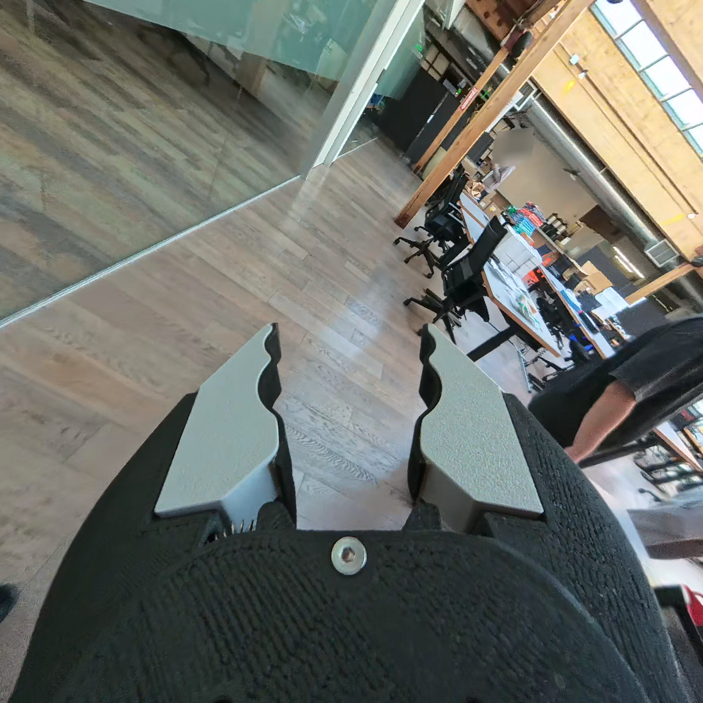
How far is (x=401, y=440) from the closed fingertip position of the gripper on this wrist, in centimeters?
180.6

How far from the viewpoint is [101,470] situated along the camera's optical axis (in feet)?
3.119

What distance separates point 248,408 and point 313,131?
389.7 cm

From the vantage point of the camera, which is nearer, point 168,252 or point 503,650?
point 503,650

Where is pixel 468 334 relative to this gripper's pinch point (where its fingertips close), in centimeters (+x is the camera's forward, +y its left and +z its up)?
(337.4, -140.4, 18.6)

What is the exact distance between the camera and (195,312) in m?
1.501

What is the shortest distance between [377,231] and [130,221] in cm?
292.6

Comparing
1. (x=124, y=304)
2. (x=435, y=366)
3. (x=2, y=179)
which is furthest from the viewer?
(x=124, y=304)

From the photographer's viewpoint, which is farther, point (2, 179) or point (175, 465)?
point (2, 179)

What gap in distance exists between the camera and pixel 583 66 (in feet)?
14.975

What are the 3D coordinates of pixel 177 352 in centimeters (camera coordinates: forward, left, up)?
(132.6, 78.1, -0.2)

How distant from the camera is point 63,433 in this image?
94.9cm

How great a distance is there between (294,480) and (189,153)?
1565 mm

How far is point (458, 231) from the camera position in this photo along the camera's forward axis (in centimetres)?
351.8

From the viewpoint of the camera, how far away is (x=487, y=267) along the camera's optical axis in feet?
8.165

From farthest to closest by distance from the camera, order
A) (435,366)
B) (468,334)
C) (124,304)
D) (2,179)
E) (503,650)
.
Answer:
(468,334)
(124,304)
(2,179)
(435,366)
(503,650)

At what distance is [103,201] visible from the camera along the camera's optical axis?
1094 millimetres

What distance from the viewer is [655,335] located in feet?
3.279

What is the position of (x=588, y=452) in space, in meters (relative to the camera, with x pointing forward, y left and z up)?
(1.031, -0.829, -0.354)

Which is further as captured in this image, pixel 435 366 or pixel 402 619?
pixel 435 366

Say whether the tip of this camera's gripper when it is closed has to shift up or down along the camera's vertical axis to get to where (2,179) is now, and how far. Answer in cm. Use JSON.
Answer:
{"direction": "up", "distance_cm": 43.1}

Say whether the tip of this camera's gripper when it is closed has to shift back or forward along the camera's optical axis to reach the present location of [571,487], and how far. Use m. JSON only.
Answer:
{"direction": "back", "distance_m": 0.089}

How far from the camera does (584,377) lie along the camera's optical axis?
45.54 inches

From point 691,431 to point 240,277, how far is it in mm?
6224

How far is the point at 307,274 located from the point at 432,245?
10.273 feet

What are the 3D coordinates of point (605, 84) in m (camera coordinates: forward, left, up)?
(4.569, -3.928, 4.132)

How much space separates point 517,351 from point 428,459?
4.802 m
